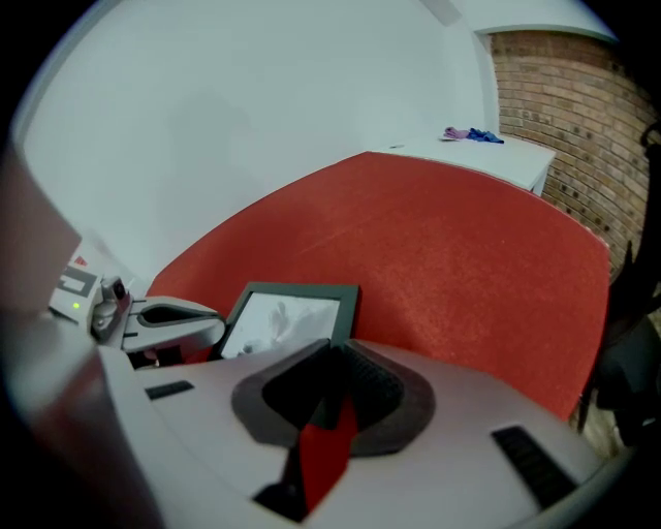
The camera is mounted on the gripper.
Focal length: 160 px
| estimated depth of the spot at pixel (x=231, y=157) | 0.447 m. |
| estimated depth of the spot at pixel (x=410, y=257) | 0.163 m. |
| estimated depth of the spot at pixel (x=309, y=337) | 0.132 m. |
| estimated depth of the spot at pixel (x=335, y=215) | 0.276 m. |
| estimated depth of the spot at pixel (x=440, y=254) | 0.152 m. |
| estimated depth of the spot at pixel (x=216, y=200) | 0.509 m. |
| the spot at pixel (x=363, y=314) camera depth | 0.138 m. |
